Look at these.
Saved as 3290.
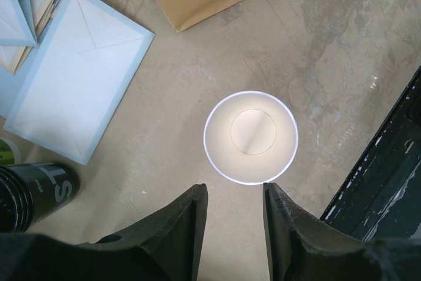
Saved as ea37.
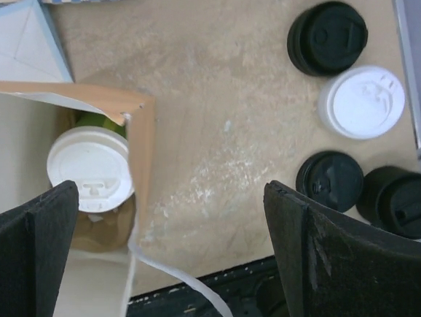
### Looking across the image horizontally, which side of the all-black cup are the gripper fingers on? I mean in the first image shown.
Right

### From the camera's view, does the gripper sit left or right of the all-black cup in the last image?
Left

